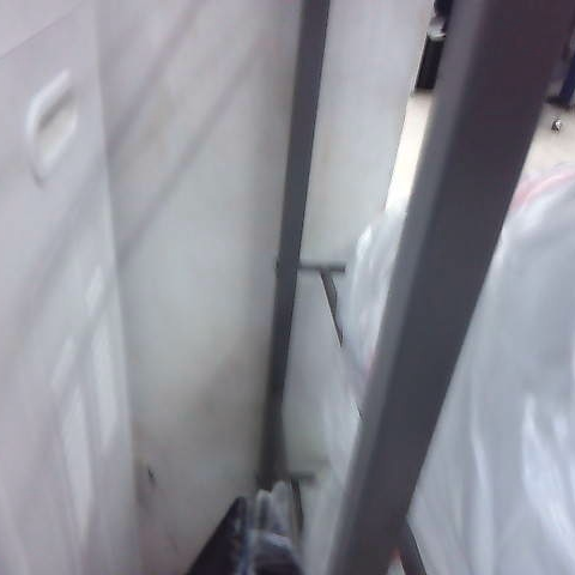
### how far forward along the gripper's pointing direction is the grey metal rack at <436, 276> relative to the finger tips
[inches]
2.2 in

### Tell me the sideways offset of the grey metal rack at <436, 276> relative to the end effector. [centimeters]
right 4.2 cm

